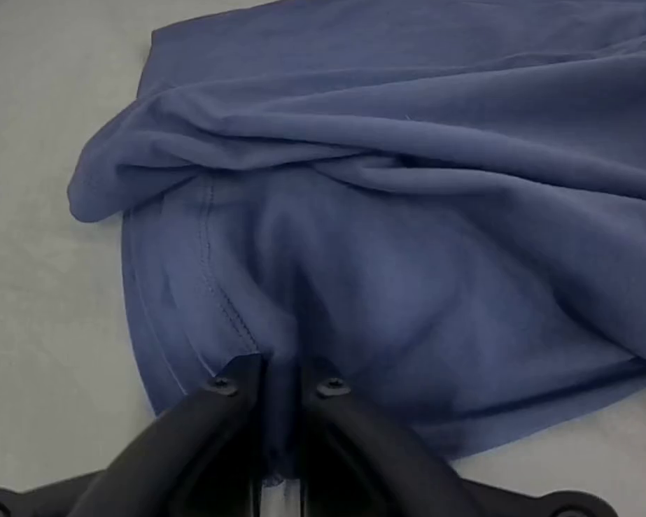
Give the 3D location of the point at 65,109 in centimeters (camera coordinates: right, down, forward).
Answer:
(-15.2, -8.4, 18.9)

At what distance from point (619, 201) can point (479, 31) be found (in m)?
0.130

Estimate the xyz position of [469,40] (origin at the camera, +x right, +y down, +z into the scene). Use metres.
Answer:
(0.082, -0.113, 0.182)

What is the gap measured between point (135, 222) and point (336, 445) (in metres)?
0.106

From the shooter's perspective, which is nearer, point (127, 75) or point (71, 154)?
point (71, 154)

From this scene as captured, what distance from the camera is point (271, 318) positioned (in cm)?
11.3

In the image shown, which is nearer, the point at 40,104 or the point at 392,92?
the point at 392,92

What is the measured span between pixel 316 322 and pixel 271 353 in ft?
0.053

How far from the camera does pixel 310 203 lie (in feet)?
0.432

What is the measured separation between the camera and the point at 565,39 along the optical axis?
182 mm

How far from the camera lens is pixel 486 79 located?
147mm

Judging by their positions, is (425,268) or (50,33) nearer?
(425,268)

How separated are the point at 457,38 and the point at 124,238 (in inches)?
7.53

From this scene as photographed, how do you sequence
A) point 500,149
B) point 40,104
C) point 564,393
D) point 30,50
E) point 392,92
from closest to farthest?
1. point 564,393
2. point 500,149
3. point 392,92
4. point 40,104
5. point 30,50

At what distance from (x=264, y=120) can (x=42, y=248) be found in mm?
106

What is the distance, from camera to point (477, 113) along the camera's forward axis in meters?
0.146

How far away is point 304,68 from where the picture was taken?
178 millimetres

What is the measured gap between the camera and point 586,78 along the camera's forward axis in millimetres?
144

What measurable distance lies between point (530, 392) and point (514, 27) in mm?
199

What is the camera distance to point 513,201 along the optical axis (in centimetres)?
11.6

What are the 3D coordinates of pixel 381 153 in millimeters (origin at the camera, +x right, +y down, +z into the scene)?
(21, -36, 135)

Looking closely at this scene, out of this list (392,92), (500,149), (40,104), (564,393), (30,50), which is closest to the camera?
(564,393)

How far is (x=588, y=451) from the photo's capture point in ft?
0.292
